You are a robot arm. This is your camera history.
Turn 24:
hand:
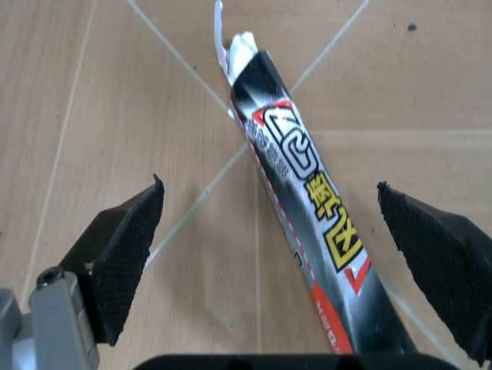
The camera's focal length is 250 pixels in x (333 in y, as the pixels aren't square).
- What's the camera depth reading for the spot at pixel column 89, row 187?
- 16.6 cm.
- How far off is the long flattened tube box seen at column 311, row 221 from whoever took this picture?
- Estimated at 13.5 cm.
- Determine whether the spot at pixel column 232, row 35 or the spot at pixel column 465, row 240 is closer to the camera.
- Looks like the spot at pixel column 465, row 240.
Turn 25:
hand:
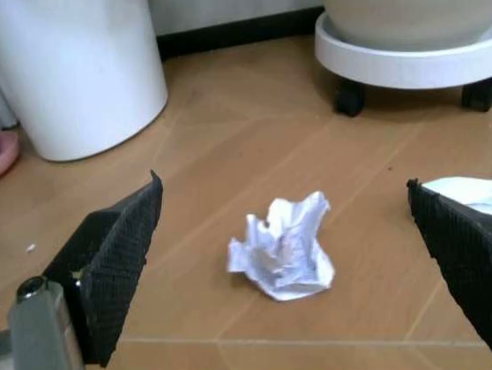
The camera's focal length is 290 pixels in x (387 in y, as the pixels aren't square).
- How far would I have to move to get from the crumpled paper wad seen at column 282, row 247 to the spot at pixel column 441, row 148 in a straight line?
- Estimated: 30.5 cm.
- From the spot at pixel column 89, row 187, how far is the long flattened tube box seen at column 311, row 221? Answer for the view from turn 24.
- I'd say 14.5 cm.
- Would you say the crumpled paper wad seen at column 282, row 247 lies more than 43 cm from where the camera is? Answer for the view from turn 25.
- Nope.
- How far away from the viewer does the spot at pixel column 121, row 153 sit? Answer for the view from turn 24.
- I'd estimate 17.3 cm.
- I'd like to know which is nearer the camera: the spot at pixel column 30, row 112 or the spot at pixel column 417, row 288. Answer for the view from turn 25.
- The spot at pixel column 417, row 288 is the nearer one.
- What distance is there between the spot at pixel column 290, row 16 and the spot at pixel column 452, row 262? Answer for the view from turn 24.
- approx 17.3 cm
